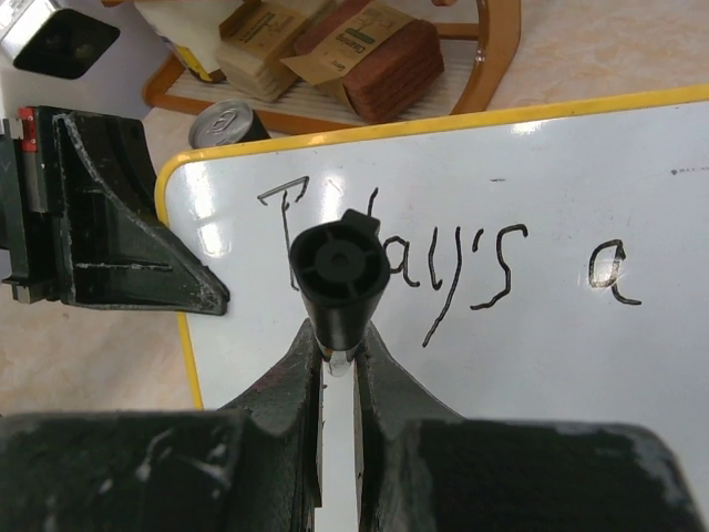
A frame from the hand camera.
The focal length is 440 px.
Q: Is the point at (635, 204) or is the point at (336, 141) the farther one from the camera?
A: The point at (336, 141) lies farther out.
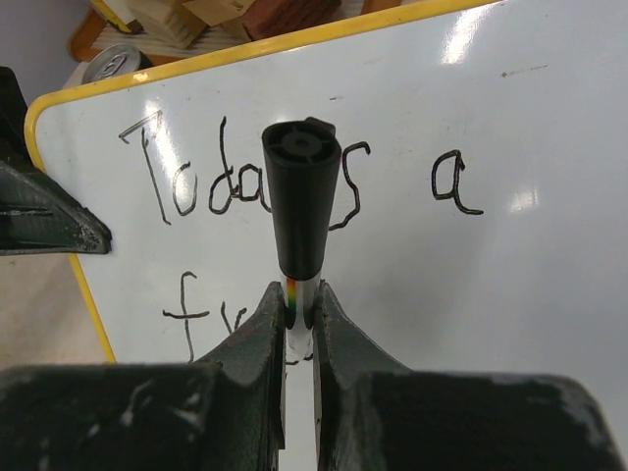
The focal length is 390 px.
Q: Is the point at (136, 308) or is the point at (111, 48) the farther one from the camera?
A: The point at (111, 48) lies farther out.
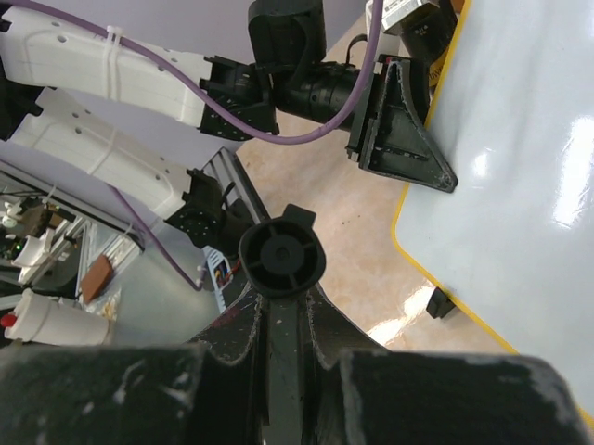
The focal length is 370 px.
Q: Is the point at (419, 175) or is the point at (242, 281) the farther one from the camera?
A: The point at (242, 281) lies farther out.
